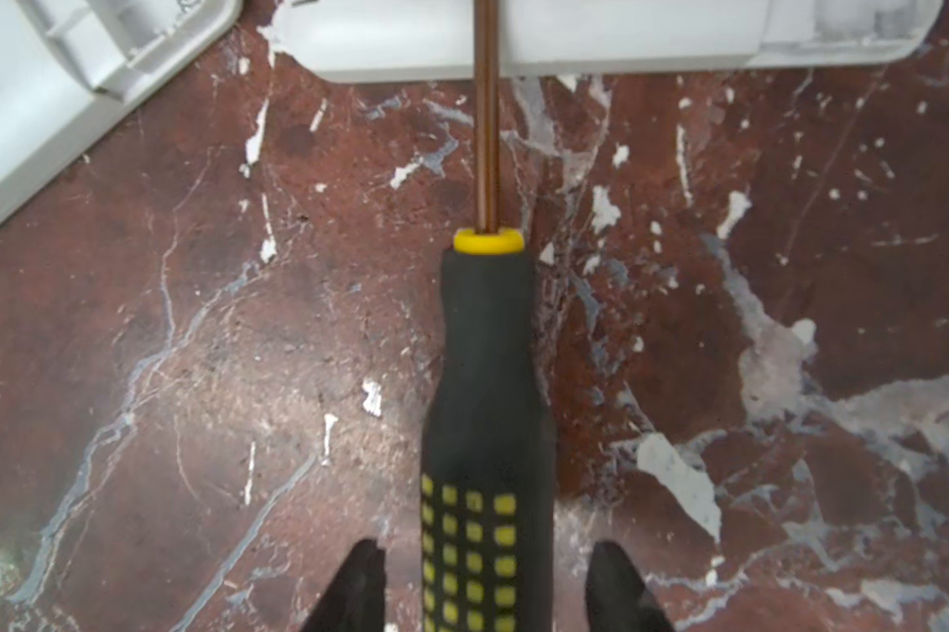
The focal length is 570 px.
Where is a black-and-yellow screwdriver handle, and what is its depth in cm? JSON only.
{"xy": [491, 426], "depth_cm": 9.9}
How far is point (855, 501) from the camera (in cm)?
12.8
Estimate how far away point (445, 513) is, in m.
0.098
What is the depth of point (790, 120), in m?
0.123
